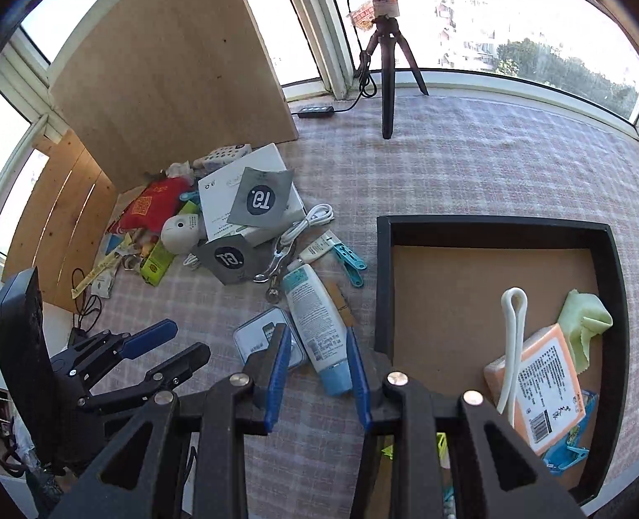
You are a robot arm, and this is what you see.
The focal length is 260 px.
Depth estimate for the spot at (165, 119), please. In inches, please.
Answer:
Looks like 14.2in.
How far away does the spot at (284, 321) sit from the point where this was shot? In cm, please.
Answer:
Close to 25.6cm.
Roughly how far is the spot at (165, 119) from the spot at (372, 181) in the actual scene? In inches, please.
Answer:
I get 15.5in.
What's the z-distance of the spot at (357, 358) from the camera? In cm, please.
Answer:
Approximately 9.3cm.
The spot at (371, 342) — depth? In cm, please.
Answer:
Depth: 24.5cm.
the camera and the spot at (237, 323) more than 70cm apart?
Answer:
No.
